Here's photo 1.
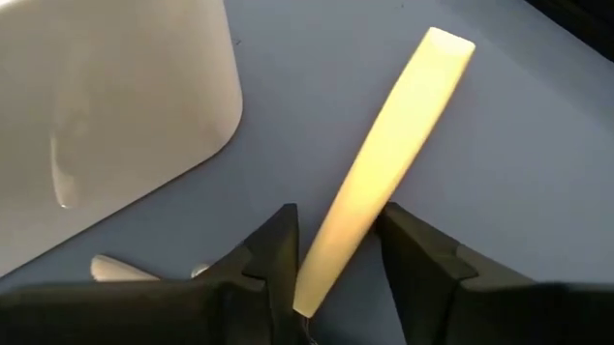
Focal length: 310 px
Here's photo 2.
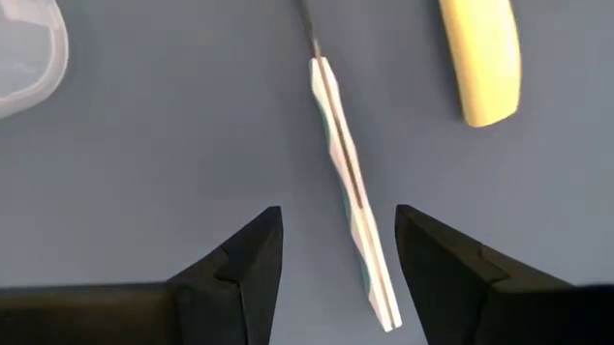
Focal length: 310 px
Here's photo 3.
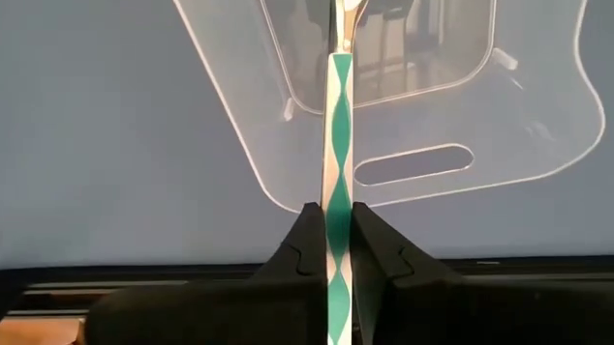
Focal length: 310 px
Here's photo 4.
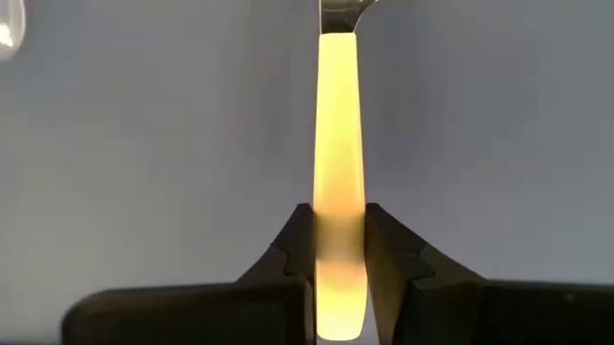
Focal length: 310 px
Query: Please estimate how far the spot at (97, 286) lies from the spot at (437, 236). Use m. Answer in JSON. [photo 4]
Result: {"answer_m": 0.178}
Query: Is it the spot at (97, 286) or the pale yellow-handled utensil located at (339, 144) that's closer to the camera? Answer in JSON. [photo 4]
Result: {"answer": "pale yellow-handled utensil located at (339, 144)"}
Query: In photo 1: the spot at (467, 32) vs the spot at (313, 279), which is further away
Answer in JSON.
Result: {"answer": "spot at (467, 32)"}
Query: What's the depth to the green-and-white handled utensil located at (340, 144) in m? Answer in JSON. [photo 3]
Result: {"answer_m": 0.099}
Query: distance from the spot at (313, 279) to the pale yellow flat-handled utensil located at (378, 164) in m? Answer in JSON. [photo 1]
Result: {"answer_m": 0.039}
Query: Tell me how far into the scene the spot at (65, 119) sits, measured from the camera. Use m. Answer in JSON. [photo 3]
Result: {"answer_m": 0.223}
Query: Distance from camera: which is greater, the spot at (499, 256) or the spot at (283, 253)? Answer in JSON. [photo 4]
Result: {"answer": "spot at (499, 256)"}
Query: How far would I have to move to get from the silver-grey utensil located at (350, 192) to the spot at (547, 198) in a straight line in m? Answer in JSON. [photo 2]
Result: {"answer_m": 0.098}
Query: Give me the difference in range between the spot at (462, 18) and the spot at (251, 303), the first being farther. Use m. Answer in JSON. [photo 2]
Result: {"answer_m": 0.035}
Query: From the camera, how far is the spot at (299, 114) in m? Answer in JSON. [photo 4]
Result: {"answer_m": 0.116}
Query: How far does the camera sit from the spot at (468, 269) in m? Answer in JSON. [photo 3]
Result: {"answer_m": 0.292}
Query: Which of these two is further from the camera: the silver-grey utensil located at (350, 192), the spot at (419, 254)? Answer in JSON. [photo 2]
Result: {"answer": "silver-grey utensil located at (350, 192)"}
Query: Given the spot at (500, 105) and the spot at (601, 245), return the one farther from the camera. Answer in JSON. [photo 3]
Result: {"answer": "spot at (601, 245)"}
